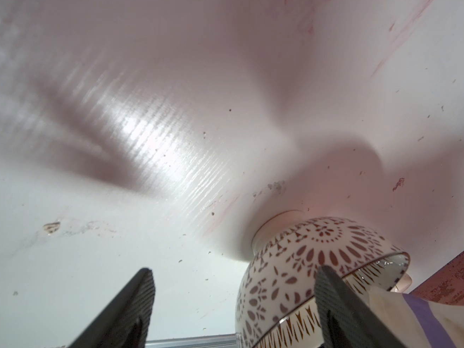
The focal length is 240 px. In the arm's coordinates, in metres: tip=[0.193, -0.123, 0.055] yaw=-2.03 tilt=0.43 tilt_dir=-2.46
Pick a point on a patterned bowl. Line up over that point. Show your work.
Patterned bowl: at (273, 286)
Spot straight below the gripper: (203, 193)
Error right in the picture ≈ 0.020 m
Error up in the picture ≈ -0.024 m
Picture right, in the arm's axes = (cos(yaw), sin(yaw)) = (cos(-2.03), sin(-2.03)) = (-0.443, -0.896)
Picture up, in the arm's axes = (-sin(yaw), cos(yaw)) = (0.896, -0.443)
Move = error right × picture right + error up × picture up = 0.020 × (-0.443, -0.896) + (-0.024) × (0.896, -0.443) = (-0.030, -0.007) m
New position = tip + move = (0.193, -0.123) + (-0.030, -0.007) = (0.163, -0.130) m
Distance to move = √((-0.030)² + (-0.007)²) = 0.031 m
Lined up before the move (within 0.02 m)? 0.031 ≥ 0.02, so no
